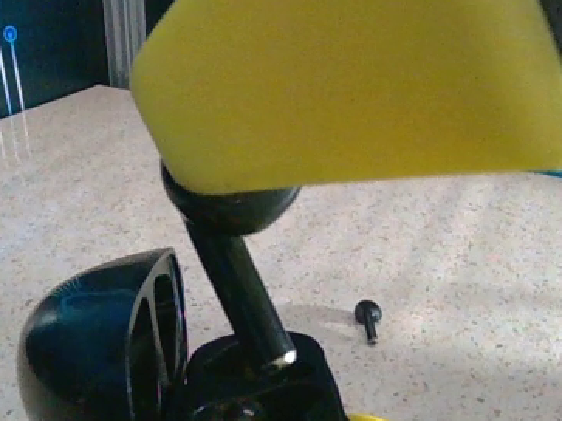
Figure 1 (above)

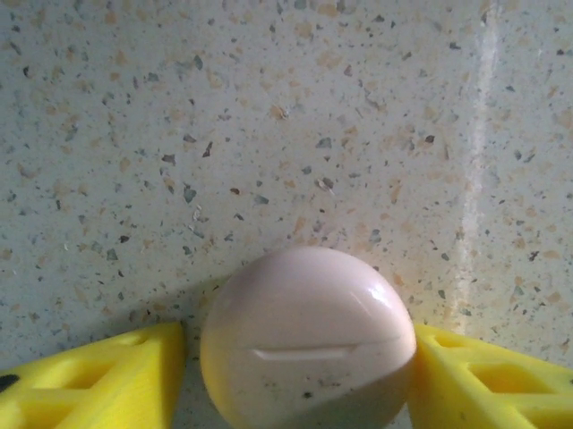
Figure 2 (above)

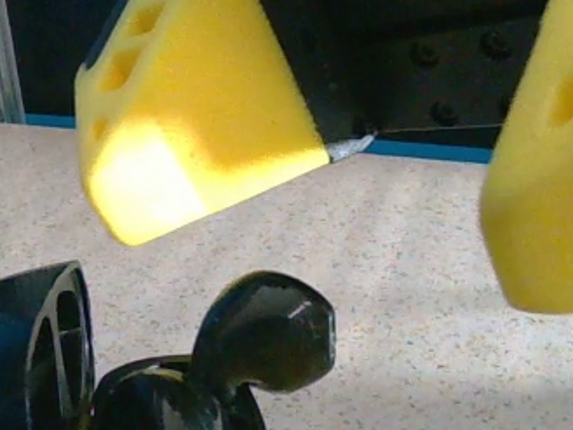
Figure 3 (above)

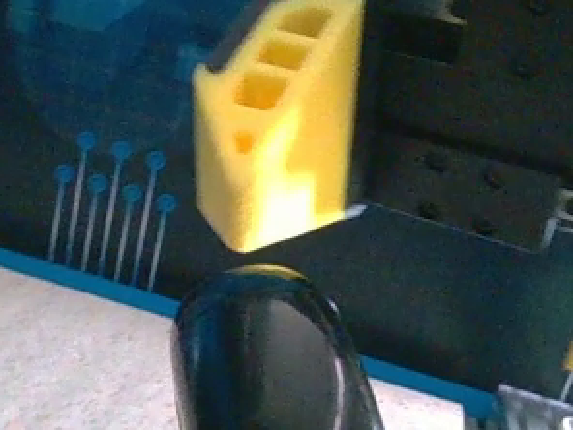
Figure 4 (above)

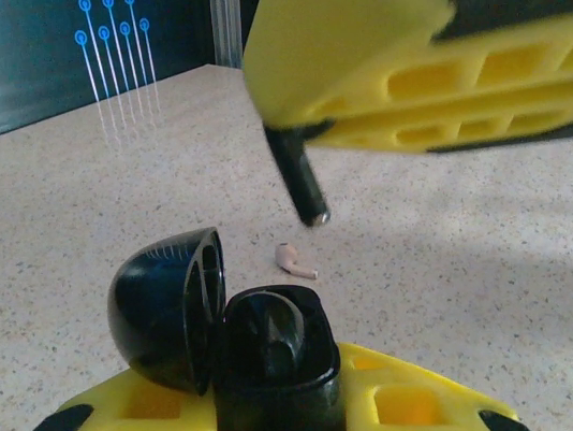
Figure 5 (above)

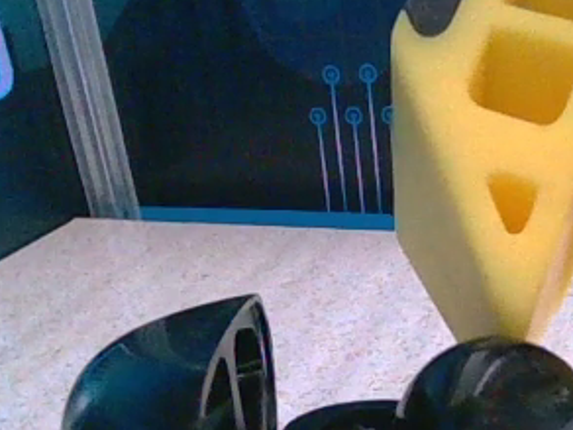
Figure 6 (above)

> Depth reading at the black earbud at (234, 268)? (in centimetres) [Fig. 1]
6.8 centimeters
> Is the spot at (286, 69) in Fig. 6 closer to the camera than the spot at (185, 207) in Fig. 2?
no
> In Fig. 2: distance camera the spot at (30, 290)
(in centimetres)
9.3 centimeters
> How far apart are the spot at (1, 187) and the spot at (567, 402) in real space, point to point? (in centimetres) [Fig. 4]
60.9 centimeters
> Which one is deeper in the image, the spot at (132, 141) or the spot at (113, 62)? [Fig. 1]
the spot at (113, 62)
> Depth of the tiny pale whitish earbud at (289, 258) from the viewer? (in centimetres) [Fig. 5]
28.1 centimeters
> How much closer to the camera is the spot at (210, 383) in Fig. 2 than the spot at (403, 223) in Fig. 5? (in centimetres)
25.4 centimeters
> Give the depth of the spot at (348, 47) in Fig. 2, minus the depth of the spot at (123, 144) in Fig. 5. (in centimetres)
-37.7 centimeters
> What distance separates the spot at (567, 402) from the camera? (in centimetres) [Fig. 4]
71.6 centimeters
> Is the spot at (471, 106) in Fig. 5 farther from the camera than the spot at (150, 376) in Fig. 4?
no
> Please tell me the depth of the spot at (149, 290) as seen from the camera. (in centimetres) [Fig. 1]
7.2 centimeters
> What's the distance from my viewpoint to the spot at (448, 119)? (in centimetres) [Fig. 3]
15.8 centimeters
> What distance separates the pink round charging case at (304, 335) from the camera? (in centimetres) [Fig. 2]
7.1 centimeters
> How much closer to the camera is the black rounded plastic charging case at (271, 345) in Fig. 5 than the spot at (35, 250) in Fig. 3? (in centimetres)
40.9 centimeters
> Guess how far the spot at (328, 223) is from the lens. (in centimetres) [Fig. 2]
8.8 centimeters
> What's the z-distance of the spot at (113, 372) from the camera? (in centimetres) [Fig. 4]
59.3 centimeters
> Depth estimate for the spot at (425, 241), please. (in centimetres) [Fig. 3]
48.0 centimeters
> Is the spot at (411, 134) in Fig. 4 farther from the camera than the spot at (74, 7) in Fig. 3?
no
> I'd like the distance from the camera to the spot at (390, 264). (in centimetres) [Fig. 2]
9.0 centimeters
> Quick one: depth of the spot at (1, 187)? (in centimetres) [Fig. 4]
78.3 centimeters
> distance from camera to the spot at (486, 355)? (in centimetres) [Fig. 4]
72.1 centimeters
